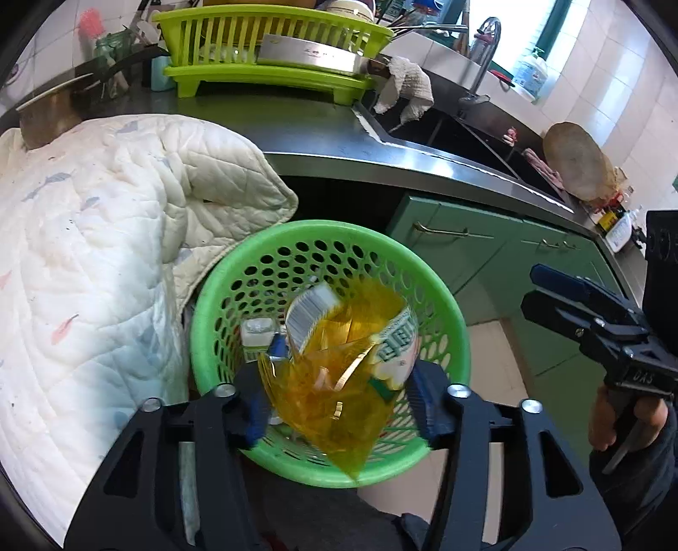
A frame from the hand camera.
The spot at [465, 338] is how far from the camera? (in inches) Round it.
10 in.

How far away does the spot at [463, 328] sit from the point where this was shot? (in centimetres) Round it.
26 cm.

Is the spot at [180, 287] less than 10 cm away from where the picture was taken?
No.

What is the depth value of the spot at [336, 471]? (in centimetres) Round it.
15 cm.

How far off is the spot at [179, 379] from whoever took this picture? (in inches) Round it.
9 in.

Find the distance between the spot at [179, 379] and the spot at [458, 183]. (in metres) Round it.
0.46 m.

